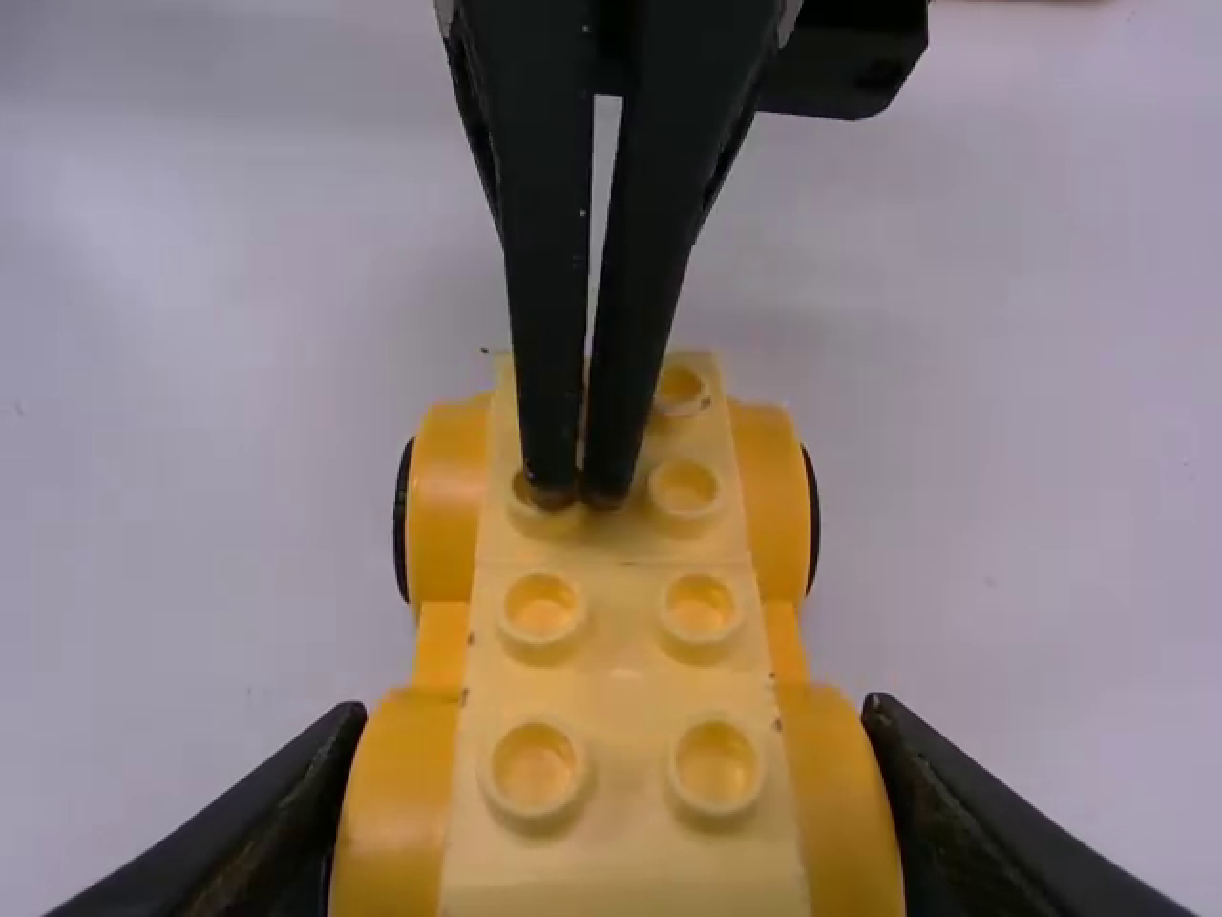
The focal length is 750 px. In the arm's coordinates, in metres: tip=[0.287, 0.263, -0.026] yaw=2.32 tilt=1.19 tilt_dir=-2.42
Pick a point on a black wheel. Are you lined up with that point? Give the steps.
Black wheel: at (401, 495)
Going straight down, the gripper lands at: (618, 742)
Gap right in the picture: about -0.032 m
Gap up in the picture: about 0.031 m
Picture right, in the arm's axes = (cos(yaw), sin(yaw)) = (cos(2.32), sin(2.32)) = (-0.681, 0.732)
Picture up, in the arm's axes = (-sin(yaw), cos(yaw)) = (-0.732, -0.681)
Move = gap right * picture right + gap up * picture up = -0.032 * (-0.681, 0.732) + 0.031 * (-0.732, -0.681) = (-0.001, -0.045) m
Target = tip + move = (0.287, 0.263) + (-0.001, -0.045) = (0.286, 0.218) m
Length of the move = sqrt((-0.001)^2 + (-0.045)^2) = 0.045 m
Lined up (within 0.02 m)? 0.045 >= 0.02, so no
